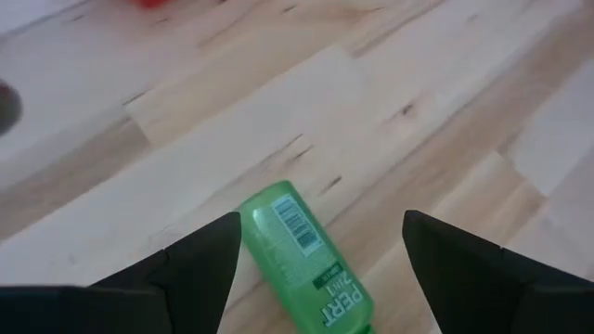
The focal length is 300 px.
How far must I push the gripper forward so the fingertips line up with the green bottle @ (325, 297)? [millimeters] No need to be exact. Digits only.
14
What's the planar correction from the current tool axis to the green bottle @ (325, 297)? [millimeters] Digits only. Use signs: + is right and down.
[2, 47]
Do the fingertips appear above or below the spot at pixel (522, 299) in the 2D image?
above
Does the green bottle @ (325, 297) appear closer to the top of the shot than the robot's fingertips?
no
